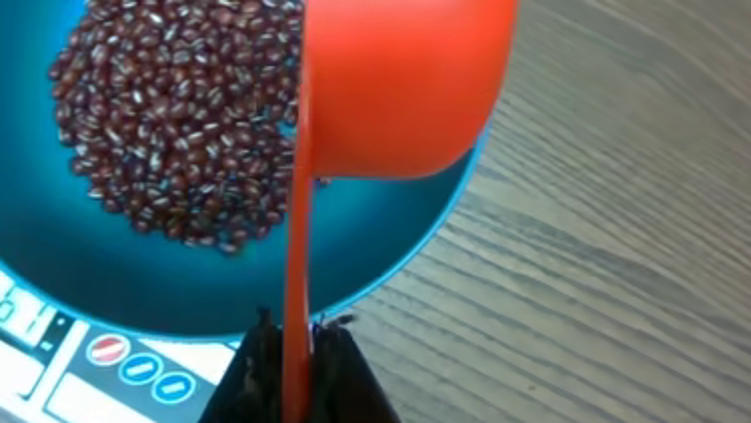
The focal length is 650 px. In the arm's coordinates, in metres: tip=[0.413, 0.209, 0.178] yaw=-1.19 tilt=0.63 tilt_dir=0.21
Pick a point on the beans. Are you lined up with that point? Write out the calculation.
Beans: pixel (189, 95)
Where the gripper would land if lowered vertically: (273, 302)
Error right in the picture: about -0.030 m
Error up in the picture: about 0.069 m
Picture right, in the arm's axes = (cos(yaw), sin(yaw)) = (cos(-1.19), sin(-1.19)) = (0.372, -0.928)
Picture up, in the arm's axes = (-sin(yaw), cos(yaw)) = (0.928, 0.372)
Move = error right * picture right + error up * picture up = -0.030 * (0.372, -0.928) + 0.069 * (0.928, 0.372) = (0.053, 0.054) m
Goal = tip + move = (0.413, 0.209) + (0.053, 0.054) = (0.466, 0.263) m
Distance to move = sqrt(0.053^2 + 0.054^2) = 0.076 m
Lined up (within 0.02 m)? 0.076 >= 0.02, so no
